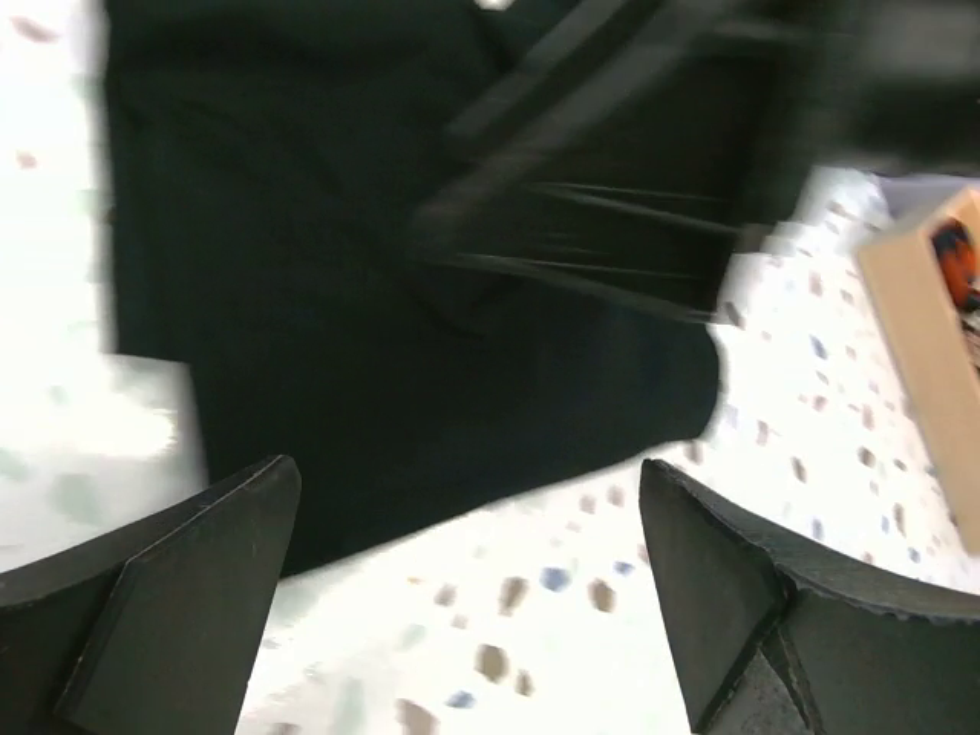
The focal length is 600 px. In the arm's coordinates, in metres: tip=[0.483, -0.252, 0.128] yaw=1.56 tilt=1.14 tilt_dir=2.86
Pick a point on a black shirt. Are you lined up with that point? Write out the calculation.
Black shirt: pixel (382, 307)
Where the gripper would land if lowered straight down: (350, 483)
Offset right in the picture ≈ 0.009 m
Offset up in the picture ≈ 0.071 m
Picture right, in the arm's axes = (cos(yaw), sin(yaw)) = (cos(1.56), sin(1.56)) = (0.011, 1.000)
Picture up, in the arm's axes = (-sin(yaw), cos(yaw)) = (-1.000, 0.011)
Move = offset right · picture right + offset up · picture up = 0.009 · (0.011, 1.000) + 0.071 · (-1.000, 0.011) = (-0.071, 0.010) m
Goal = tip + move = (0.483, -0.252) + (-0.071, 0.010) = (0.412, -0.242) m
Length of the move = √((-0.071)² + 0.010²) = 0.072 m
Lined up (within 0.02 m)? 0.072 ≥ 0.02, so no
